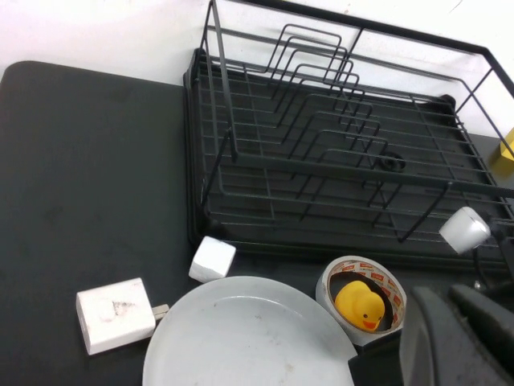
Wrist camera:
Operator: Looking at the yellow duck, how wide is it?
Robot: 4.9 cm.
Operator: Which lies at the greater depth: the charger at column 116, row 314 or the yellow duck?
Robot: The yellow duck.
